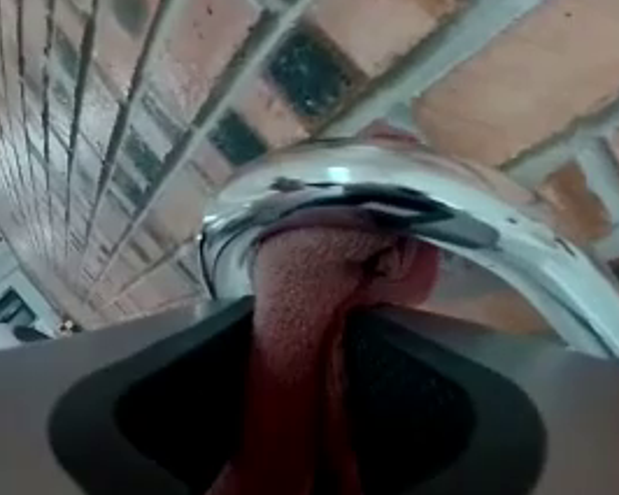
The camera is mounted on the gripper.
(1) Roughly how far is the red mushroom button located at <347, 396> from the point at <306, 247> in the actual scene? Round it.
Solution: No red mushroom button in view, so I can't say.
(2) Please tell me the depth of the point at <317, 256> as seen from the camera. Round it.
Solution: Approximately 0.10 m.
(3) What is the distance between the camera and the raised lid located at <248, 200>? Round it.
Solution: This photo doesn't show any raised lid.
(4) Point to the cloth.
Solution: <287, 435>
